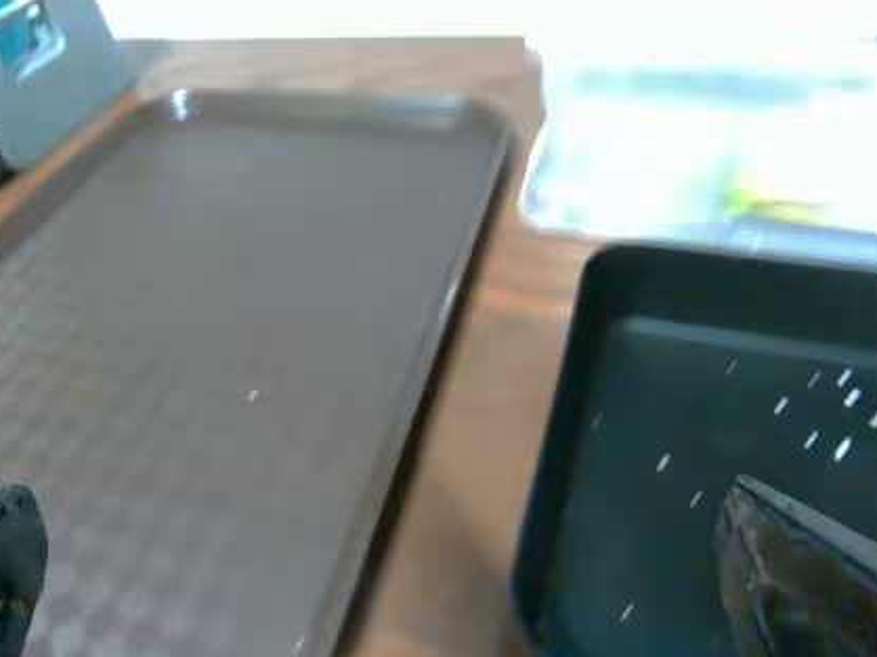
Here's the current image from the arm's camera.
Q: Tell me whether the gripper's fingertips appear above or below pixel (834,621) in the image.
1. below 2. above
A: 2
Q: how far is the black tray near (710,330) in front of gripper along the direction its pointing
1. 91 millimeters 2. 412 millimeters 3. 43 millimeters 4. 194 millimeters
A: 4
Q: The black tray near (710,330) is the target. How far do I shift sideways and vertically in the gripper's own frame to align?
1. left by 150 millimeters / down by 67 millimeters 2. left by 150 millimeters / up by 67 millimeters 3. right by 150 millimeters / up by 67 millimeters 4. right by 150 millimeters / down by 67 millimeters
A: 4
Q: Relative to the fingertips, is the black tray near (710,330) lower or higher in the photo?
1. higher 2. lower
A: 1
